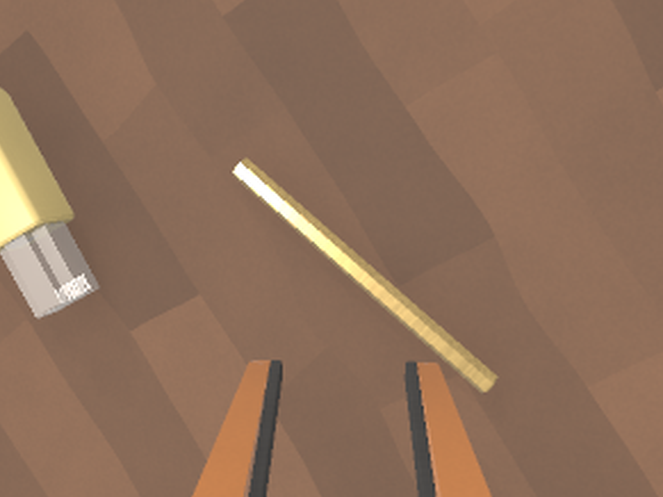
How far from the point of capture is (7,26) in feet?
0.465

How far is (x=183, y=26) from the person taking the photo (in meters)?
0.134

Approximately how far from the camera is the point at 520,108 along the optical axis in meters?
0.123

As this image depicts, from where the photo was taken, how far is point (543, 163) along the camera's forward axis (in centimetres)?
12.3

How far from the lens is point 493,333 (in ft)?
0.423

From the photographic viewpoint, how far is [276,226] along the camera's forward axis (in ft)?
0.444

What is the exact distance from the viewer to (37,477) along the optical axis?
0.507 feet
